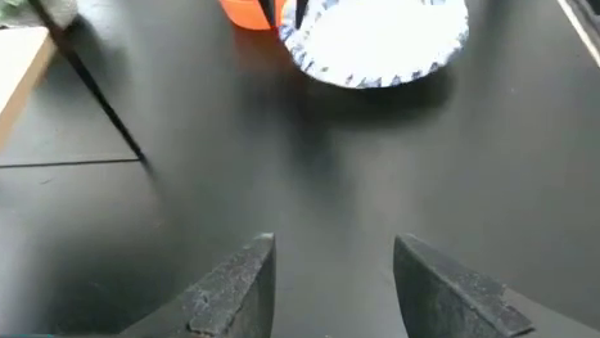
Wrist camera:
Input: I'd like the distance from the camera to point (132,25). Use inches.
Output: 22 in.
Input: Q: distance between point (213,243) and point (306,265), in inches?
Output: 3 in.
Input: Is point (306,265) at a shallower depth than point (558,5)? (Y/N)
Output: Y.
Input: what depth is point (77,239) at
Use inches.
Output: 14 in.
